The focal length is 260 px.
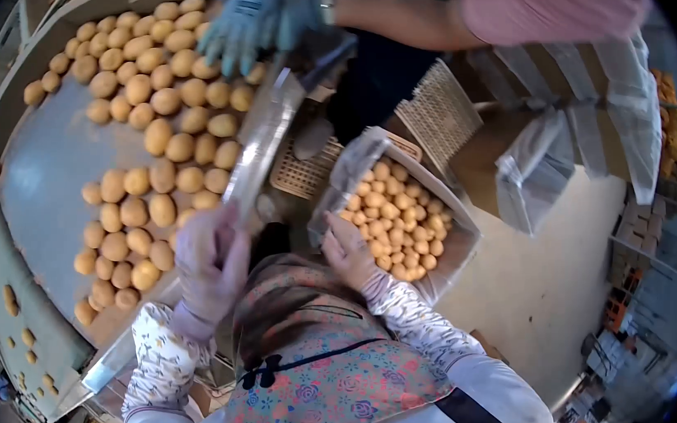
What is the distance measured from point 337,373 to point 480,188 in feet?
3.536

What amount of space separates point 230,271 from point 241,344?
0.888ft

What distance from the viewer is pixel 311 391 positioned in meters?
0.203

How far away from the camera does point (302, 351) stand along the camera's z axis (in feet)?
0.890

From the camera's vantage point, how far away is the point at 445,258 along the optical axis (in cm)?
79.4

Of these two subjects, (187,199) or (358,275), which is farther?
(358,275)

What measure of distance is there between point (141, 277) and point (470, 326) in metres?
2.351

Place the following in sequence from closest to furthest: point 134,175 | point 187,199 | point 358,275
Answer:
point 134,175 → point 187,199 → point 358,275

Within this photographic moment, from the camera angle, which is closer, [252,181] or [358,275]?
[252,181]

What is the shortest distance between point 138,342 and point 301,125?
33.11 inches

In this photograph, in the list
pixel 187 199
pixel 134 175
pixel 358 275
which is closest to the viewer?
pixel 134 175

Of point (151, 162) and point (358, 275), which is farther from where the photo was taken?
point (358, 275)

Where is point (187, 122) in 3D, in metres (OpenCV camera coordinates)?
(-0.223, -0.135, 0.316)

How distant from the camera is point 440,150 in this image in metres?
1.039

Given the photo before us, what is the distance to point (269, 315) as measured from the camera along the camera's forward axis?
1.579ft

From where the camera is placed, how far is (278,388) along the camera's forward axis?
0.685 feet

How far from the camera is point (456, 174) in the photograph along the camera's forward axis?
3.559 feet

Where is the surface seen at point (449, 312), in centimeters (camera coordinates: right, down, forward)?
(83.7, 74.6, 167.3)

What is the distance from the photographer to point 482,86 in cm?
105.0

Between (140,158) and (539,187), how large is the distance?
49.04 inches

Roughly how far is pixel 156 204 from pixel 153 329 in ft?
0.592

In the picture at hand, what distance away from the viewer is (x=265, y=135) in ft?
0.973

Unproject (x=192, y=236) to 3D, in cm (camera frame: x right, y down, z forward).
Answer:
(-14.8, 2.5, 22.8)
